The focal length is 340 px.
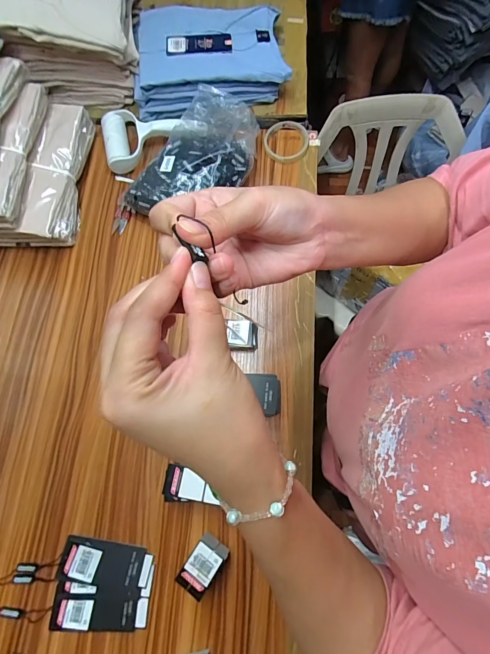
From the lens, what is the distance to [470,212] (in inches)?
10.93

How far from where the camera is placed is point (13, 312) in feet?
1.960

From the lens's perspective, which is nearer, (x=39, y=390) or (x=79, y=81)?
(x=39, y=390)

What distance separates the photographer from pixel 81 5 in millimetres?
550

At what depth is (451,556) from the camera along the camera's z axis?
0.616 feet

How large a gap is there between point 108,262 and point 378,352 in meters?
0.490

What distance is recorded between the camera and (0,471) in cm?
53.5

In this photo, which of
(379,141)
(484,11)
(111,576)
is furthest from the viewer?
(484,11)

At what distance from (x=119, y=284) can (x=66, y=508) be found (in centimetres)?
33.9

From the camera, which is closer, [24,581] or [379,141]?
[24,581]

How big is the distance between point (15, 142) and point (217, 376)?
0.611m

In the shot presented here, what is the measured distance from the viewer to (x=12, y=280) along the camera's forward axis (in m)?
0.611

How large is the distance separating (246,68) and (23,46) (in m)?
0.378

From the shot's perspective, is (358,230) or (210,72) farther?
(210,72)

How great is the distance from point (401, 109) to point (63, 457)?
38.74 inches

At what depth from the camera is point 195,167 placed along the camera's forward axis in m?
0.552

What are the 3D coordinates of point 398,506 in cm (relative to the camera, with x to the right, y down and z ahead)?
(10.0, 11.4, 22.4)

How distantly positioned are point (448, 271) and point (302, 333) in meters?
0.315

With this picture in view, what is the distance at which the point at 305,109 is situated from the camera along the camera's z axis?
2.065 feet

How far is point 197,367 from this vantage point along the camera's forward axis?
0.166m

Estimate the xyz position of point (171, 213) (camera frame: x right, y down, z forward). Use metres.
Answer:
(-0.041, -0.066, 0.195)

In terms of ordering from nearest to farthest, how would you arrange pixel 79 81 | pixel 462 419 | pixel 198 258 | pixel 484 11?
pixel 198 258 < pixel 462 419 < pixel 79 81 < pixel 484 11

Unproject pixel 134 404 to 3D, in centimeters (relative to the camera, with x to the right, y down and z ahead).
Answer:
(-4.7, 3.2, 15.5)
